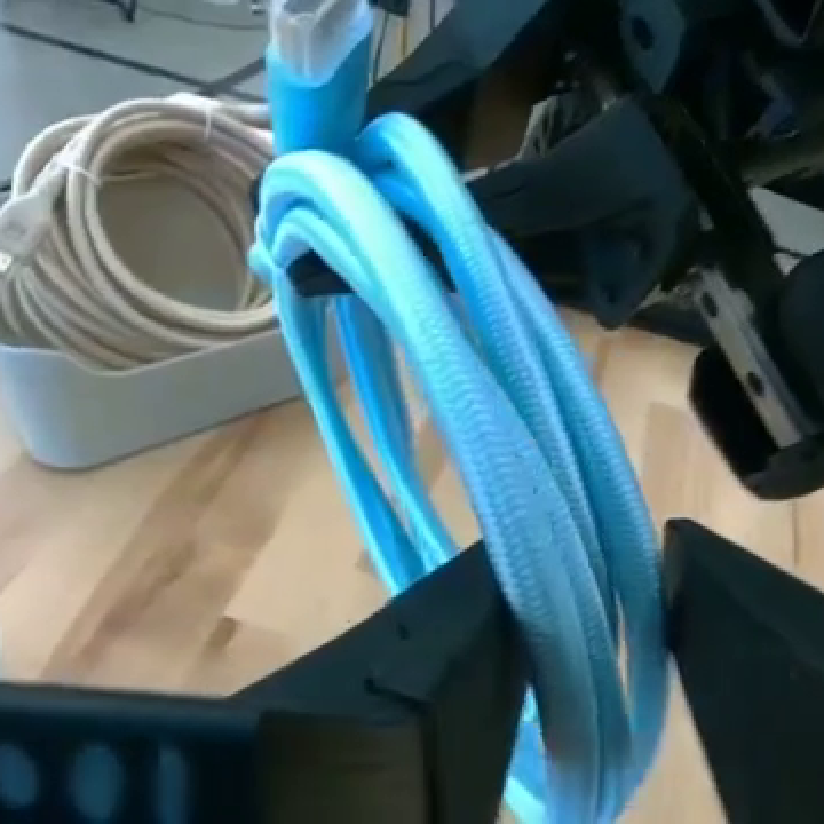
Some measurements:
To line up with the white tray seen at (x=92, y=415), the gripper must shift left.
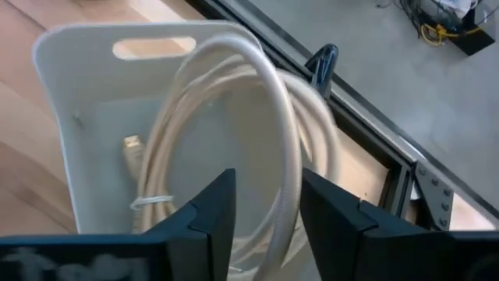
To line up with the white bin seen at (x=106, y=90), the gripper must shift left.
